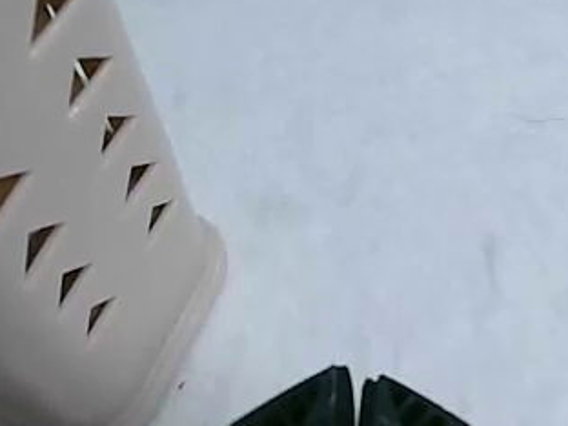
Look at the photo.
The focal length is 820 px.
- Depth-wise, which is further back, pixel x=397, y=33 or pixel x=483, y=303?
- Pixel x=397, y=33
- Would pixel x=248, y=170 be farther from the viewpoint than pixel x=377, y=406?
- Yes
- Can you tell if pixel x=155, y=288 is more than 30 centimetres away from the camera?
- No
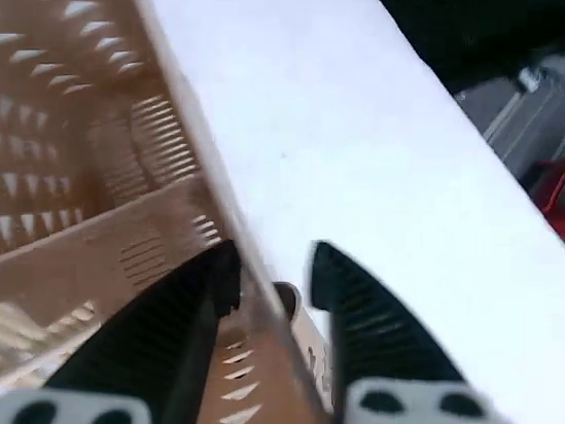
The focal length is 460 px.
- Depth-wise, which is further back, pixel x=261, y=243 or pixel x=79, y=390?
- Pixel x=261, y=243
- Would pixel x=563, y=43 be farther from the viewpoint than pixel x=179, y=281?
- Yes
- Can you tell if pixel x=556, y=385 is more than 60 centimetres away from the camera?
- No
